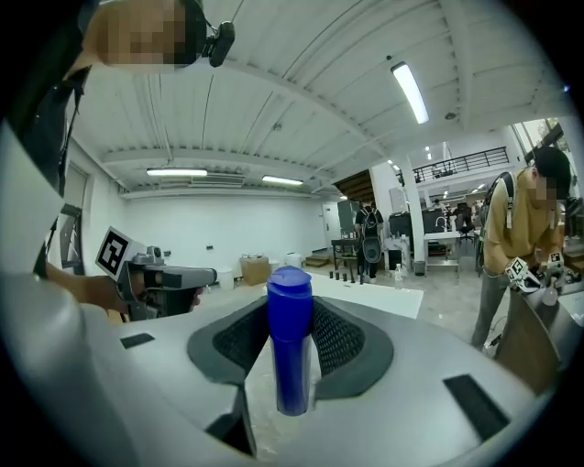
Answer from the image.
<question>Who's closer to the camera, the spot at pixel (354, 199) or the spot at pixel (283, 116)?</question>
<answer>spot at pixel (283, 116)</answer>
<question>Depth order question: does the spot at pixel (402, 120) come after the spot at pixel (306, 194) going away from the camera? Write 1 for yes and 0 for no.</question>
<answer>0</answer>
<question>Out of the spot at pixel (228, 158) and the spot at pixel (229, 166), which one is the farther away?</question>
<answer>spot at pixel (229, 166)</answer>
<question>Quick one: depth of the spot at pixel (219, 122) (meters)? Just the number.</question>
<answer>1.55</answer>
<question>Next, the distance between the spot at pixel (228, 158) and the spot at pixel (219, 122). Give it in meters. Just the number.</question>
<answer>0.82</answer>
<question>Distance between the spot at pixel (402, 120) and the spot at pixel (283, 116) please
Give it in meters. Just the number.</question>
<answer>2.09</answer>
